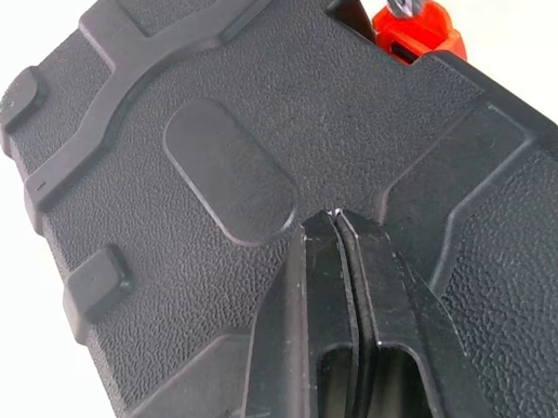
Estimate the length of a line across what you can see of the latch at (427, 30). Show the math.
Physical span ≈ 2.2 cm
Edges: (376, 33), (457, 29)
Span in pixels = √((457 - 376)² + (33 - 29)²) = 81 px
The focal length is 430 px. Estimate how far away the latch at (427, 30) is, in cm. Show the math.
Depth = focal length × physical span / span in pixels = 430 × 2.2 / 81 = 11.7 cm
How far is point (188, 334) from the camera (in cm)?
11.2
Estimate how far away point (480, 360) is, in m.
0.093
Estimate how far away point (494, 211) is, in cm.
10.5
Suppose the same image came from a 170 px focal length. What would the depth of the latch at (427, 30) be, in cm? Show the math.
Depth = focal length × physical span / span in pixels = 170 × 2.2 / 81 = 4.6 cm
